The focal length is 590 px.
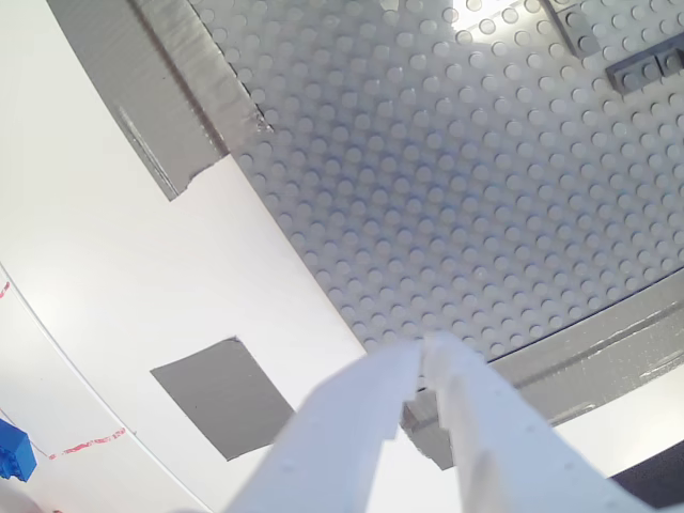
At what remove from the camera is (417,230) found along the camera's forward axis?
0.640 ft

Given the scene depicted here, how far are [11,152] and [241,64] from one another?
0.374 ft

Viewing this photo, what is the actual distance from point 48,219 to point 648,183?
23.2 cm

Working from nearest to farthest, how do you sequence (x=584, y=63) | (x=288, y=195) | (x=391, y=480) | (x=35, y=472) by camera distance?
(x=584, y=63) < (x=288, y=195) < (x=391, y=480) < (x=35, y=472)

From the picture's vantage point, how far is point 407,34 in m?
0.166

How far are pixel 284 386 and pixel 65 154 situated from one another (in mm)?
130

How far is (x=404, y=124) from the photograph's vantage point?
180 mm

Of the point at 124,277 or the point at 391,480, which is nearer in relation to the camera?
the point at 124,277

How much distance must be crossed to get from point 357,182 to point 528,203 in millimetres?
56

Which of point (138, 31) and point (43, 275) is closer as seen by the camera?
point (138, 31)

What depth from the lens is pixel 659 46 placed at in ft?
0.516

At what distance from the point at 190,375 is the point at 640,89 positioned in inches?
8.21

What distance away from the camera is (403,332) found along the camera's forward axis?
0.213m

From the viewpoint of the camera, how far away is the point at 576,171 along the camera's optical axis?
0.182 metres

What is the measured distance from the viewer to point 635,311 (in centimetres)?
20.1

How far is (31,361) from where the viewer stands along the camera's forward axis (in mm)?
243

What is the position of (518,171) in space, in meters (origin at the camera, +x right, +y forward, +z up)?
(0.046, 0.183, 0.020)

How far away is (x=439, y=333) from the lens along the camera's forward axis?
211 millimetres

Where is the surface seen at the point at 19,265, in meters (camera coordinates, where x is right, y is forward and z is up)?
(-0.163, 0.219, -0.014)

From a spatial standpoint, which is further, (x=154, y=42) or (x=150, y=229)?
(x=150, y=229)

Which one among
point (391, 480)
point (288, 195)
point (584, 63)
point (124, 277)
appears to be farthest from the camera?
point (391, 480)

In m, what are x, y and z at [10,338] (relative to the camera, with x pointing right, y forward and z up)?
(-0.189, 0.239, -0.054)

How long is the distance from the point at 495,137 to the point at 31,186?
0.599 ft
